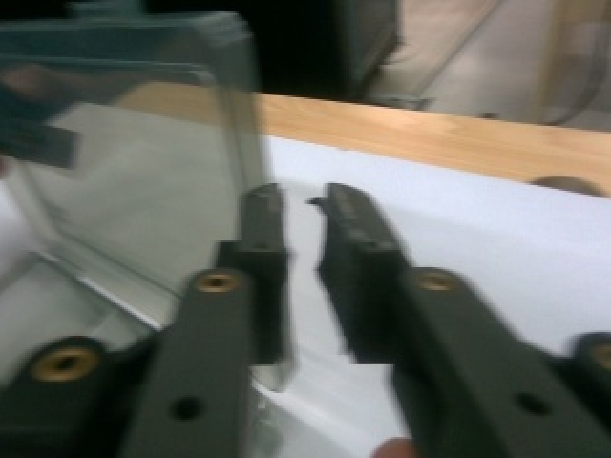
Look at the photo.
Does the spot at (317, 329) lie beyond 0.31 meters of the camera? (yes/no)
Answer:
No
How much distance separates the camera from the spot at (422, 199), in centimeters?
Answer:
27.9 centimeters
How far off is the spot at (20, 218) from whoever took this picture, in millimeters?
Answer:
360 millimeters
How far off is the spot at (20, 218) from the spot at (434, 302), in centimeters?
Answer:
40.4 centimeters
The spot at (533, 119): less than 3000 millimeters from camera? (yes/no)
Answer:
Yes
